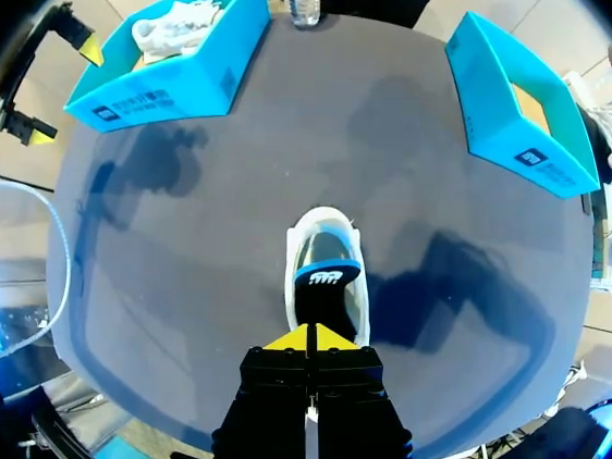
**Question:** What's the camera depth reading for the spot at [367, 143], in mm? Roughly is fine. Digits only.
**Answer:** 312

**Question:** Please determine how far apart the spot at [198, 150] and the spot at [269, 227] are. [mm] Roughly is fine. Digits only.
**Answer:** 175

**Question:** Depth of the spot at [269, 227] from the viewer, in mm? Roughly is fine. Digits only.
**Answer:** 305

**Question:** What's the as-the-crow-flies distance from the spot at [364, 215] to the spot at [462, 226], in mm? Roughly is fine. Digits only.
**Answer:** 163

